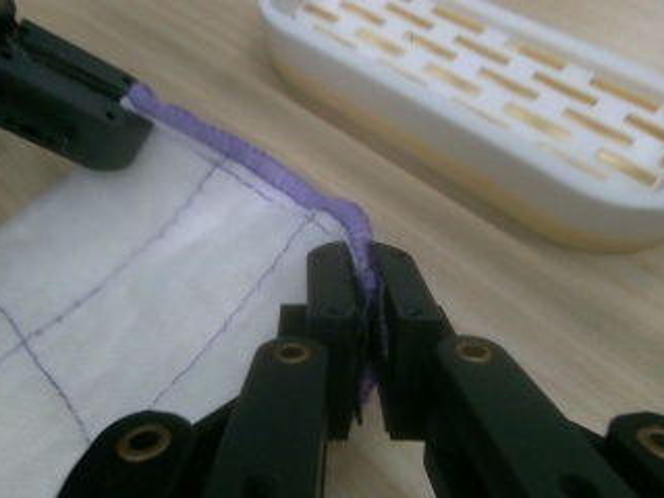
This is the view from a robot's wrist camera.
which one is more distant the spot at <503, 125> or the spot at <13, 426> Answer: The spot at <503, 125>
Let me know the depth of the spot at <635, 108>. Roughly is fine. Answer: 6 inches
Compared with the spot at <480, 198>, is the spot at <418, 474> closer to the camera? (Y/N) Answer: Y
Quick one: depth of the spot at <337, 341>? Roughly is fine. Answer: 3 inches
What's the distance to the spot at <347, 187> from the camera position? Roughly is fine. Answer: 6 inches
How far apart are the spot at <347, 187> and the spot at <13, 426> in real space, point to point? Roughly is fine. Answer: 4 inches
